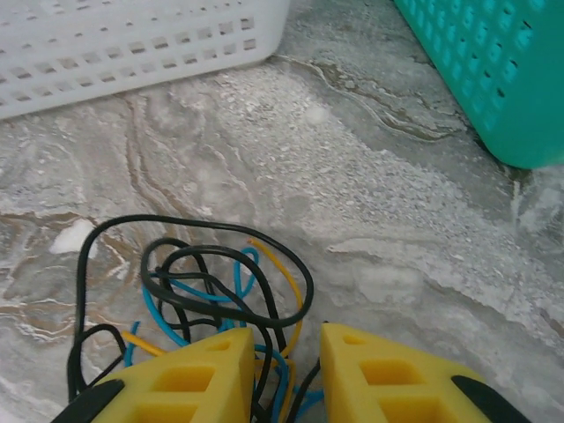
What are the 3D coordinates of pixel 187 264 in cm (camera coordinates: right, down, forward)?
(-3.9, 2.2, 14.1)

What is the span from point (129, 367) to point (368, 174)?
123 mm

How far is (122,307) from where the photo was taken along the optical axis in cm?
13.4

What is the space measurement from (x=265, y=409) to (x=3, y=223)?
143 mm

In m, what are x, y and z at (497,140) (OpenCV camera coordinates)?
(0.091, -0.030, 0.145)

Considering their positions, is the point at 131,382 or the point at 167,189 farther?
the point at 167,189

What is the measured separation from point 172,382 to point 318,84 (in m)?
0.162

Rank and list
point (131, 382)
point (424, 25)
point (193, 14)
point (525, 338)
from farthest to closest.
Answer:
point (424, 25) → point (193, 14) → point (525, 338) → point (131, 382)

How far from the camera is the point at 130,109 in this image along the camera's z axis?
18.6cm

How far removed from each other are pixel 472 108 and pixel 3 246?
0.218m

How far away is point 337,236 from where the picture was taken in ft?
0.470

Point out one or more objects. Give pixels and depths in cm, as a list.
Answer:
- marbled bench (397, 194): 15.1 cm

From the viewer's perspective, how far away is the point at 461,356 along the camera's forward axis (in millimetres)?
119

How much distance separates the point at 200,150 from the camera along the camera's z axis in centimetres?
17.0

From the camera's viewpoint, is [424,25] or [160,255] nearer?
[160,255]

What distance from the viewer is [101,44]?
0.488 ft

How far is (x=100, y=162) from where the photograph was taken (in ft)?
0.556

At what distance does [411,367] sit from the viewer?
0.068m
